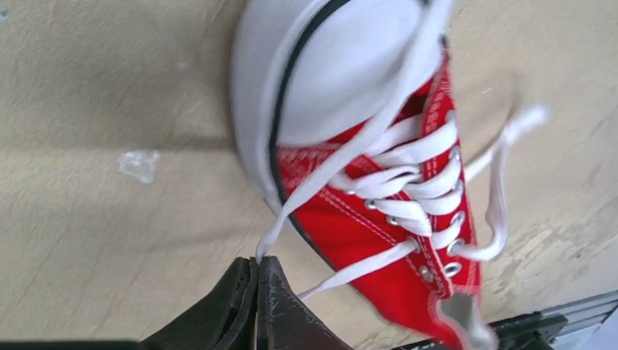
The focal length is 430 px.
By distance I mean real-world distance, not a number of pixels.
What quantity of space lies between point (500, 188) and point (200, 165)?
0.729 feet

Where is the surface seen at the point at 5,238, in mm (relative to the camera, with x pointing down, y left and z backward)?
(23, 113, -152)

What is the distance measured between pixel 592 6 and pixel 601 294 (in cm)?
56.0

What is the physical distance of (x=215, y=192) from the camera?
0.623 ft

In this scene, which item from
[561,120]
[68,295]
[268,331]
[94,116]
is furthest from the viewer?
[561,120]

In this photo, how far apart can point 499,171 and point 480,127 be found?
0.050 metres

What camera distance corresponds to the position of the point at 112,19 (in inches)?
5.21

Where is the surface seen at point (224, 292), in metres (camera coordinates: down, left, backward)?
(0.029, 0.021, -0.104)

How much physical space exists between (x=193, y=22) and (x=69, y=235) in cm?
9.6

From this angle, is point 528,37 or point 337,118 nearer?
point 337,118

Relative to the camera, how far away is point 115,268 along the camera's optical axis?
0.185 m

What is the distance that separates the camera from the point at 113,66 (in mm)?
140

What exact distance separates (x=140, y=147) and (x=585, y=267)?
1.845 ft

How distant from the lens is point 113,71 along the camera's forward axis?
0.462 feet

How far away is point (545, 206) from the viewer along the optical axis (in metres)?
0.374

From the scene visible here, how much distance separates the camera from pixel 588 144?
0.349 metres

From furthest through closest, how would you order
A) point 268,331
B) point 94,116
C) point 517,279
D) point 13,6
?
1. point 517,279
2. point 94,116
3. point 13,6
4. point 268,331

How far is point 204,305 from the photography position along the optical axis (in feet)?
0.311

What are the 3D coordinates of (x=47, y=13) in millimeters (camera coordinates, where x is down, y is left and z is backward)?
(-47, 77, -123)

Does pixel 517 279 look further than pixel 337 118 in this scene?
Yes

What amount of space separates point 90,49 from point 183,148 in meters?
0.050

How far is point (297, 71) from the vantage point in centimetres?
14.6

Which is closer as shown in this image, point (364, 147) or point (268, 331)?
point (268, 331)
